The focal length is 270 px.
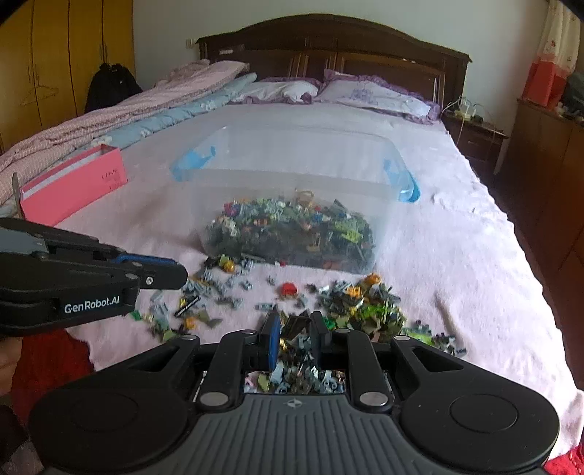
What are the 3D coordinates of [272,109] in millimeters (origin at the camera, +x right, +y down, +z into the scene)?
(-112, -734, 1232)

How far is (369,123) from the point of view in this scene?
3.551ft

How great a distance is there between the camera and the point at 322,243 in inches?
13.20

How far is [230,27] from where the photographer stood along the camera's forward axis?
160.6 centimetres

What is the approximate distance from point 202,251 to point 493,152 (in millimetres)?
1827

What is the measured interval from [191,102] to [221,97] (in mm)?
224

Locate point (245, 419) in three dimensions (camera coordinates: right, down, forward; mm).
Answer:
(-10, 35, 50)

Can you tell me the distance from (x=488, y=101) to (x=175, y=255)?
2187 mm

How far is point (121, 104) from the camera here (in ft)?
3.075

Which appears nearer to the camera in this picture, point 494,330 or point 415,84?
point 494,330

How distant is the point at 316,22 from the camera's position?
1416 mm

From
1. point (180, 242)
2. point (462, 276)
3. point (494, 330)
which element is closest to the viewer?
point (494, 330)

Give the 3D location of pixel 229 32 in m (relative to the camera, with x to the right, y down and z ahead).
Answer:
(-0.533, -1.816, 1.623)

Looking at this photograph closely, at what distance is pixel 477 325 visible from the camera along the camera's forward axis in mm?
281

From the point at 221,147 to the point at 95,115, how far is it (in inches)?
34.24

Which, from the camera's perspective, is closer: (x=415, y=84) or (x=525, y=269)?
(x=525, y=269)

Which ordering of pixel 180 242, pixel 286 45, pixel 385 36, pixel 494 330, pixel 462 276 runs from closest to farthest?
pixel 494 330 < pixel 462 276 < pixel 180 242 < pixel 385 36 < pixel 286 45

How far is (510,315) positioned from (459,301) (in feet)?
0.303

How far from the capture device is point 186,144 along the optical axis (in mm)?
803

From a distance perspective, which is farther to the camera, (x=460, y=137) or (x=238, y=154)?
(x=460, y=137)

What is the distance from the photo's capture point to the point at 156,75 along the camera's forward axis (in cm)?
204.7

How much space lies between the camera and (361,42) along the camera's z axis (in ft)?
4.698

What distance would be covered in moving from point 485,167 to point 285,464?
1.955 m
